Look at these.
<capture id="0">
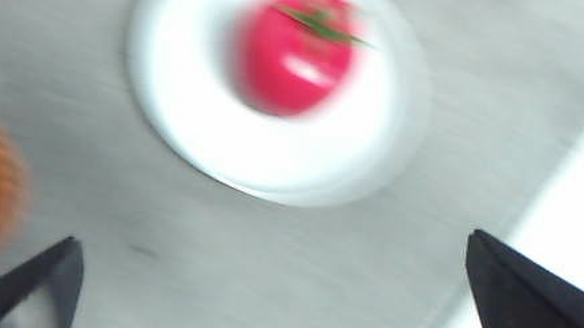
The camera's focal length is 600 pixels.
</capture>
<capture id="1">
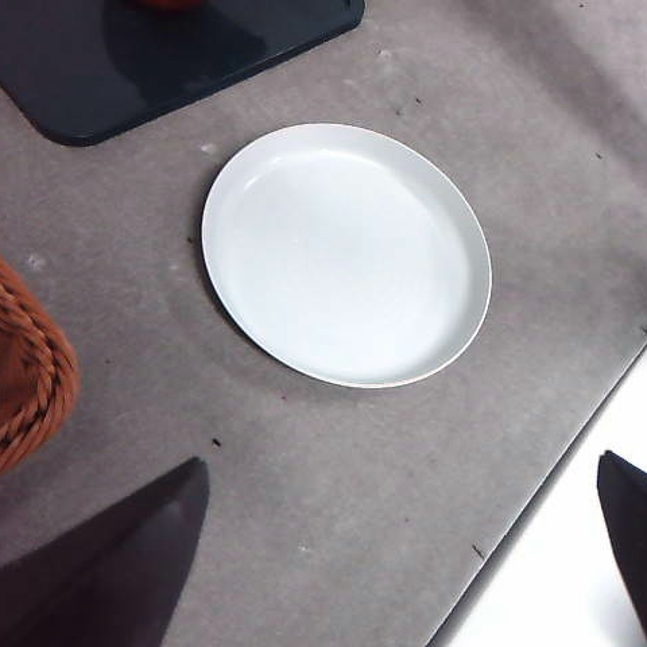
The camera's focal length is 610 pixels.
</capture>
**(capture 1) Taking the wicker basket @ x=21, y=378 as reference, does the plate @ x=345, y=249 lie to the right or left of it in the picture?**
Right

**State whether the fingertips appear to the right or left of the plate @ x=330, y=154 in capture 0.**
Left

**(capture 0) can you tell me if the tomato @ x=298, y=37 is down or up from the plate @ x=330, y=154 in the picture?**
Up

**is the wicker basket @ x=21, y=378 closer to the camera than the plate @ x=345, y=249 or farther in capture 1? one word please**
Closer

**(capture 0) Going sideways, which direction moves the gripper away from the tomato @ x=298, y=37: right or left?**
Left

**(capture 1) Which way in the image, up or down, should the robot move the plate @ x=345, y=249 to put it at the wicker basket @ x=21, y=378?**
Down

